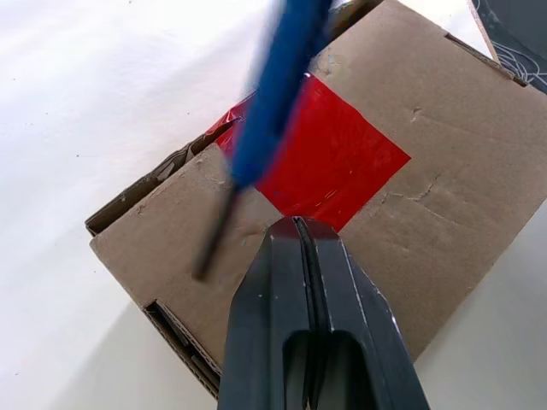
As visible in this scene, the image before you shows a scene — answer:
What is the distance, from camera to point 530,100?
11.8cm

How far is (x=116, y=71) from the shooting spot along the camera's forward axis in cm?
18.6

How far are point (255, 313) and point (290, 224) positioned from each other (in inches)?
1.45

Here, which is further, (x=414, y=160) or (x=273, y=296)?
(x=414, y=160)

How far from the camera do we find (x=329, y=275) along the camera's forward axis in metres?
0.07

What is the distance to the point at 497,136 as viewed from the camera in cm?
11.3

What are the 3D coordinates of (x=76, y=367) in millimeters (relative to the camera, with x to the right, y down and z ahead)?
(-78, 64, 134)

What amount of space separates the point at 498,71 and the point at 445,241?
0.07 meters

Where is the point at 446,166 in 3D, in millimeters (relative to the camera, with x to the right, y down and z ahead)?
(57, -13, 110)

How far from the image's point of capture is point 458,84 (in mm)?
122

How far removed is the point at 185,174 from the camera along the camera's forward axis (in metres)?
0.11

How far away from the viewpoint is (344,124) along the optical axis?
0.389ft

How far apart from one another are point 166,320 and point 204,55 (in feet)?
0.49

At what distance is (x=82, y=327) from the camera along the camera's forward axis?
5.48 inches

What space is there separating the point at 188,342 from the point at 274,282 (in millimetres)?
43

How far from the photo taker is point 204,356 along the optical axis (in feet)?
0.29

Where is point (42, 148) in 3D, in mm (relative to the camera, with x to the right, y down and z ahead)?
(-116, -30, 170)

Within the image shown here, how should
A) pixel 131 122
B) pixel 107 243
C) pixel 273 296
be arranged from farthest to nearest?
pixel 131 122, pixel 107 243, pixel 273 296

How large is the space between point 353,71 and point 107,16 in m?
0.16

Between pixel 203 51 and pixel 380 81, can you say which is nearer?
pixel 380 81

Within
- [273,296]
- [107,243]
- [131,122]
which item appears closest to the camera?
[273,296]

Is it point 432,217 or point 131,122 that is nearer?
point 432,217

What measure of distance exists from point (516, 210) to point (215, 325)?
96 mm
